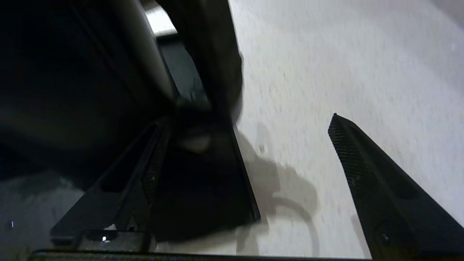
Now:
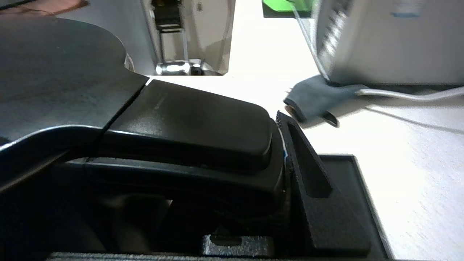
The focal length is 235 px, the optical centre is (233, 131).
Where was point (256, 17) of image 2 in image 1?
out of view
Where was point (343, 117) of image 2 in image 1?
out of view
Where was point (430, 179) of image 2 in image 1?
[290, 39]
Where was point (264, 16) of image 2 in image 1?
out of view
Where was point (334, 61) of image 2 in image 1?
out of view
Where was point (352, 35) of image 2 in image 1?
out of view
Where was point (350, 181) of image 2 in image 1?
[181, 58]
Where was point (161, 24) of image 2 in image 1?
out of view
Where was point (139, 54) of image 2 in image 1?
out of view
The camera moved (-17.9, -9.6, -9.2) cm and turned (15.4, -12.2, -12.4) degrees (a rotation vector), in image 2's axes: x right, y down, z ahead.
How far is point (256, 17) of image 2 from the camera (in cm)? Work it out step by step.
In image 1: out of view, so can't triangulate
Depth by eye ≈ 87.1 cm
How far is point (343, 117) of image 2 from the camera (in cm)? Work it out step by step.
In image 1: out of view, so can't triangulate
Depth by eye ≈ 49.4 cm
